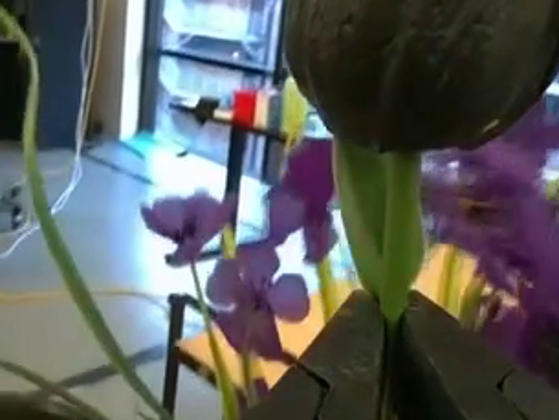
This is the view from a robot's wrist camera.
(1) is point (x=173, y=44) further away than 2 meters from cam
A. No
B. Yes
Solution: B
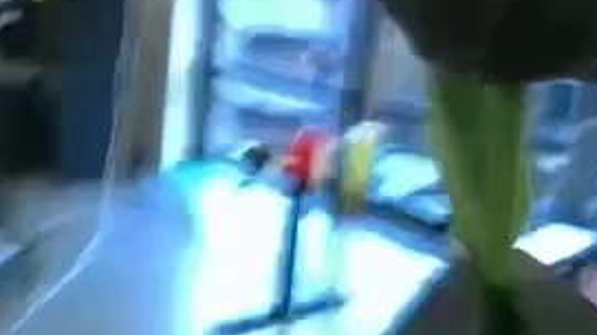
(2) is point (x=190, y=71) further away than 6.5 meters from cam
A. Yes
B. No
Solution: B
